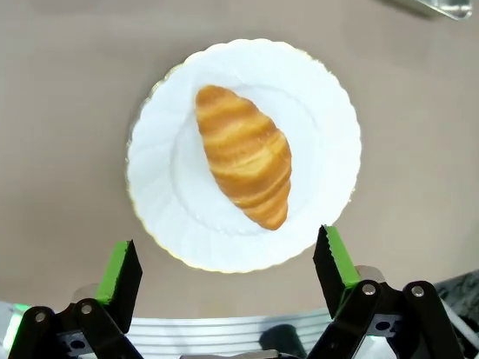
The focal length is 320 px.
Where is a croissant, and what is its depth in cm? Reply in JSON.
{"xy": [248, 152], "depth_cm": 23.9}
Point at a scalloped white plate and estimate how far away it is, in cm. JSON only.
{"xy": [182, 209], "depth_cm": 28.7}
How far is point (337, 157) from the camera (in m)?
0.291
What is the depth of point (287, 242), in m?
0.312
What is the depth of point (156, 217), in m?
0.283
